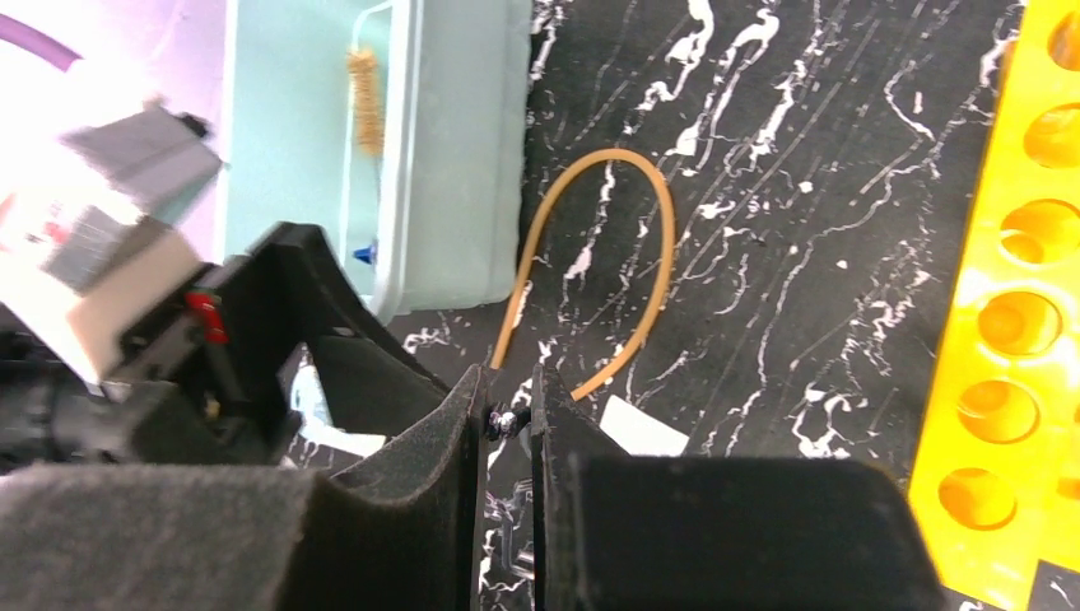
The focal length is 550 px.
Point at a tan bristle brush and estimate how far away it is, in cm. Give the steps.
Location: (362, 63)
Edges: (360, 50), (372, 155)
Size in the image = sqrt((372 - 360)**2 + (155 - 50)**2) = 106 px
True size ~ 9.1 cm
Distance from the camera = focal length * true size / size in the image = 550 * 9.1 / 106 = 47.2 cm
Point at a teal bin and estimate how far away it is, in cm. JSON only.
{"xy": [426, 203], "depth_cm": 32.6}
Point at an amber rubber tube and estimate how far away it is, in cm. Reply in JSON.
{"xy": [613, 153], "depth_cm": 38.5}
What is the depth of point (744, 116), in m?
0.333
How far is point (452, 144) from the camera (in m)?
0.342
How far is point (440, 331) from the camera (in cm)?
48.3
